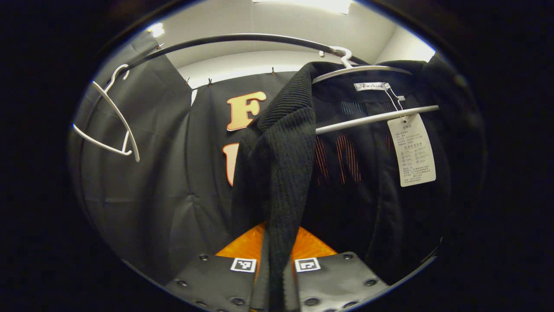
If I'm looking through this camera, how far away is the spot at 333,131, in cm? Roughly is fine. 15
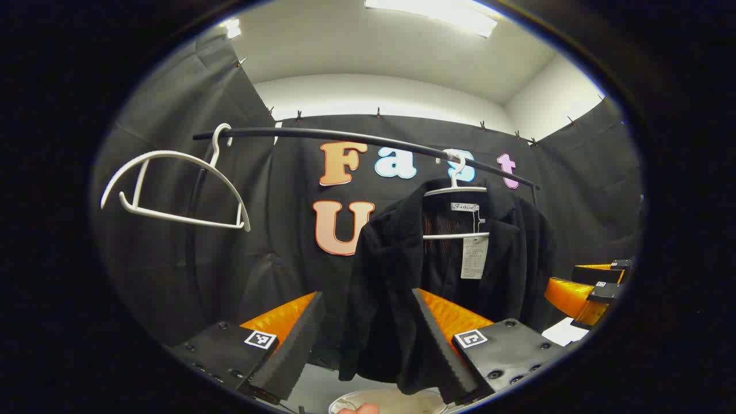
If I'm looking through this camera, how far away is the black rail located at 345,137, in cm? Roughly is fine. 30
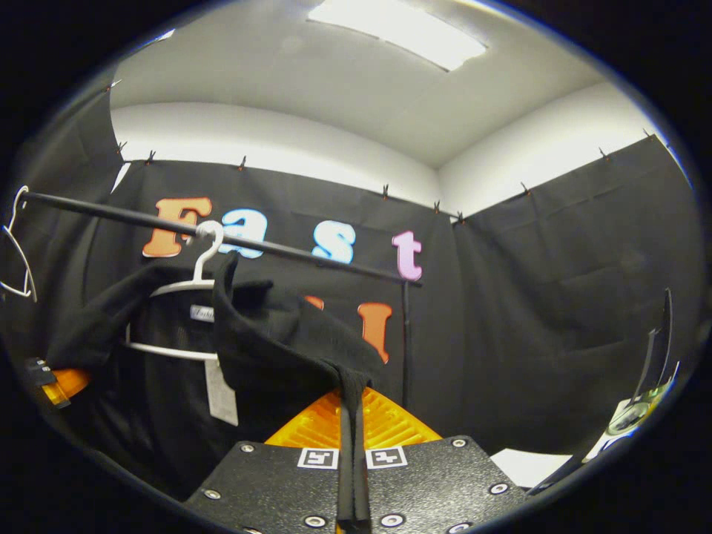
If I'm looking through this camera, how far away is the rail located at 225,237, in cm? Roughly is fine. 31
